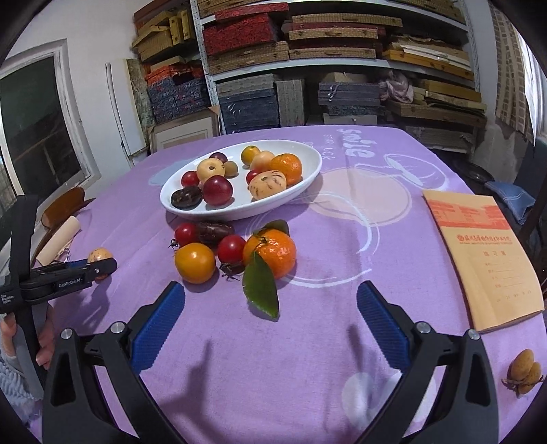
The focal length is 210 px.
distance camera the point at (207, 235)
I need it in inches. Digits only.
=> 8.1
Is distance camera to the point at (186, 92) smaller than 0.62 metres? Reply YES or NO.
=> NO
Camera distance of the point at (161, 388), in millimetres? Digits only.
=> 109
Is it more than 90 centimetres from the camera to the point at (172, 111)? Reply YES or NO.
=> YES
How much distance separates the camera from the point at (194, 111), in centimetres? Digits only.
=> 135.4
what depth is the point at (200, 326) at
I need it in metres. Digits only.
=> 0.155
